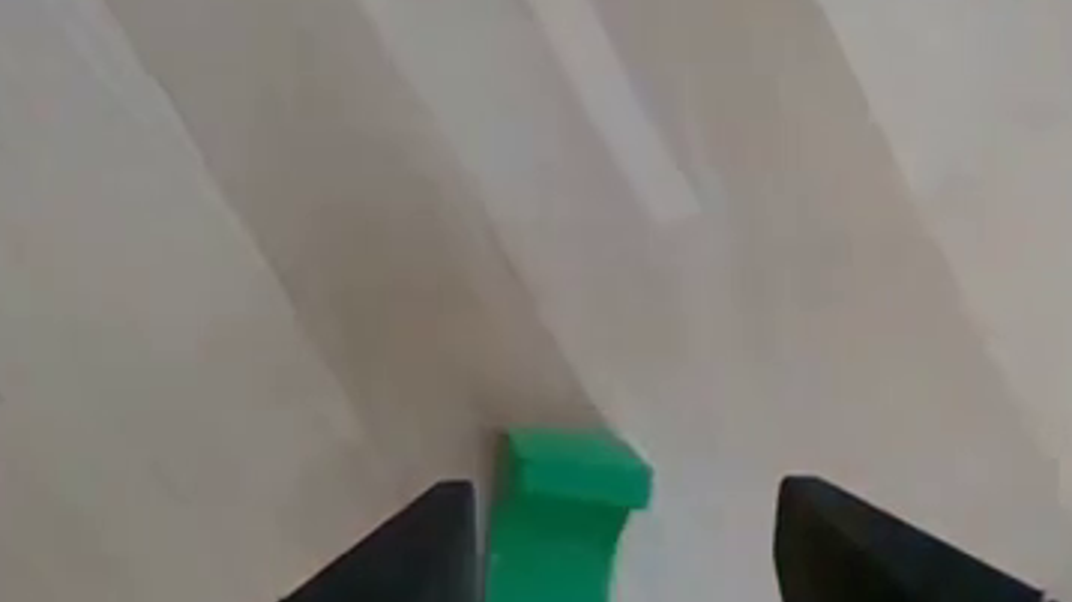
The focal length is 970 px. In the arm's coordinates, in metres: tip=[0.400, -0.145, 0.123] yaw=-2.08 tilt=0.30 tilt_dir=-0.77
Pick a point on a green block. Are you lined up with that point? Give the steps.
Green block: at (576, 477)
Spot straight below the gripper: (530, 420)
Error right in the picture ~ 0.008 m
Error up in the picture ~ -0.010 m
Picture right, in the arm's axes = (cos(yaw), sin(yaw)) = (cos(-2.08), sin(-2.08)) = (-0.487, -0.873)
Picture up, in the arm's axes = (-sin(yaw), cos(yaw)) = (0.873, -0.487)
Move = error right * picture right + error up * picture up = 0.008 * (-0.487, -0.873) + (-0.010) * (0.873, -0.487) = (-0.013, -0.002) m
Goal = tip + move = (0.400, -0.145) + (-0.013, -0.002) = (0.387, -0.147) m
Distance to move = sqrt((-0.013)**2 + (-0.002)**2) = 0.013 m
Lined up (within 0.02 m)? 0.013 < 0.02, so yes
